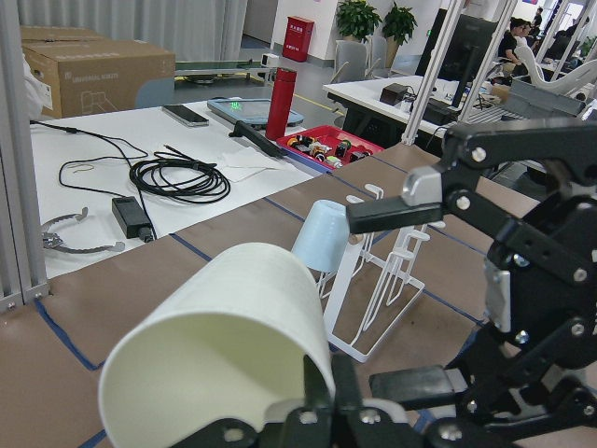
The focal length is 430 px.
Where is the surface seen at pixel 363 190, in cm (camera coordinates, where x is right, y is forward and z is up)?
(15.1, 104.5, 8.5)

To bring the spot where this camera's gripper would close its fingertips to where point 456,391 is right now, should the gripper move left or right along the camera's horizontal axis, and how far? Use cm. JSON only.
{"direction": "right", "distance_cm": 6.3}

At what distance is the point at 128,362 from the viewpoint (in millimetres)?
163

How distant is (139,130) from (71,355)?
0.885m

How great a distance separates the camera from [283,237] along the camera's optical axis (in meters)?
0.797

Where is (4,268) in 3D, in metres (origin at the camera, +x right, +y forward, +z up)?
(-0.335, 0.487, -0.048)

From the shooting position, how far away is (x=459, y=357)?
222 mm

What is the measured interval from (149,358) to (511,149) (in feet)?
0.542

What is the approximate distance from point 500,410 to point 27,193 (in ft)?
1.603

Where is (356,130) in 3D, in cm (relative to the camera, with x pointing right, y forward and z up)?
(28.5, 220.9, 48.8)

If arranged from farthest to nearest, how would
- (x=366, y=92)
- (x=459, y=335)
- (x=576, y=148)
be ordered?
(x=366, y=92), (x=459, y=335), (x=576, y=148)

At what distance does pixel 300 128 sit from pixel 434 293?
37.14 inches

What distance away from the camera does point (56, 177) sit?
93.9cm

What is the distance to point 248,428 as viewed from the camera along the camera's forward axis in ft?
0.354

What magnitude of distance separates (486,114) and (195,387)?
222.8 cm

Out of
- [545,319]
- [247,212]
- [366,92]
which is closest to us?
[545,319]

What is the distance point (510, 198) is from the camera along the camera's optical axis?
1.222 m

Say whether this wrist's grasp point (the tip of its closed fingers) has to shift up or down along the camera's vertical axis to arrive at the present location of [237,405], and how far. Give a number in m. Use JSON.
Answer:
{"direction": "down", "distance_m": 0.019}

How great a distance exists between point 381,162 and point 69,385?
97.3 centimetres

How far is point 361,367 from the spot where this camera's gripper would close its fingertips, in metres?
0.442

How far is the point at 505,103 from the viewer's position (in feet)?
8.121

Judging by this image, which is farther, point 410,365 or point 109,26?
point 109,26

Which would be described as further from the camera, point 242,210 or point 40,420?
point 242,210

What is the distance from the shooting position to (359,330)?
606 mm

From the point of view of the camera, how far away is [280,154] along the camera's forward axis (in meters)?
1.278

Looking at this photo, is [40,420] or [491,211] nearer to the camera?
[491,211]

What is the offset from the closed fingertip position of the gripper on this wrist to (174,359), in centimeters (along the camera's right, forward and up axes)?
(-6.5, 2.2, 0.1)
